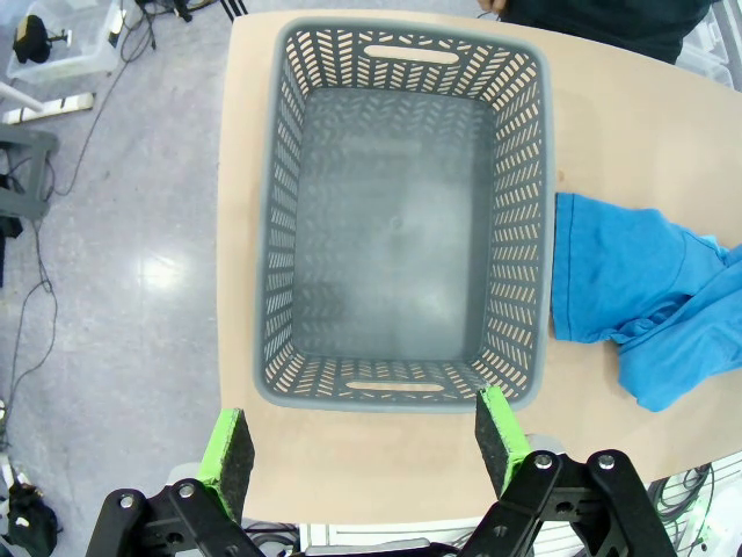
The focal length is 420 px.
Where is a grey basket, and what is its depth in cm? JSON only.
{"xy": [408, 208], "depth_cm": 41.9}
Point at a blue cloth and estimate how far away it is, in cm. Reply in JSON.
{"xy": [653, 287], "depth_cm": 39.1}
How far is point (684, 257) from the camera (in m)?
0.386
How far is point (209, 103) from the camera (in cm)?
124.8
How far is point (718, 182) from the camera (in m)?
0.436
